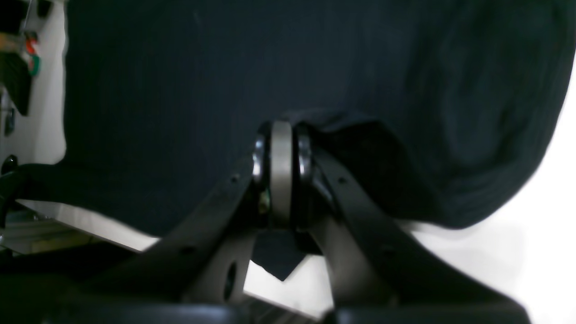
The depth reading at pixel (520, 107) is 13.0 cm.
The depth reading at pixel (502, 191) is 13.6 cm.
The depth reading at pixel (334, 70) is 19.2 cm.
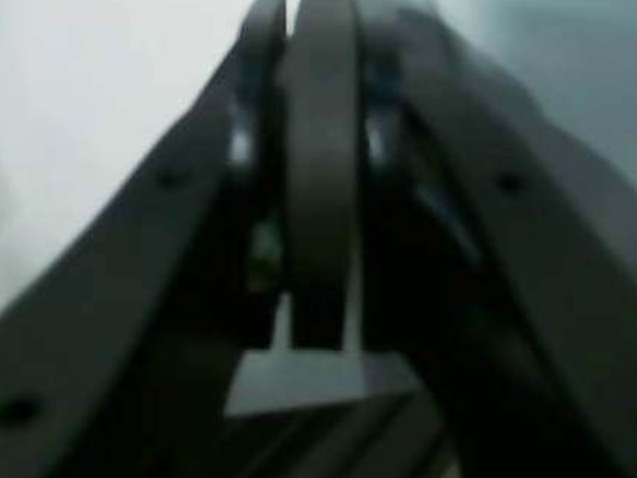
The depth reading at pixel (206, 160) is 8.5 cm.
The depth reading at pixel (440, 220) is 8.2 cm.
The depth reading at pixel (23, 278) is 17.3 cm.
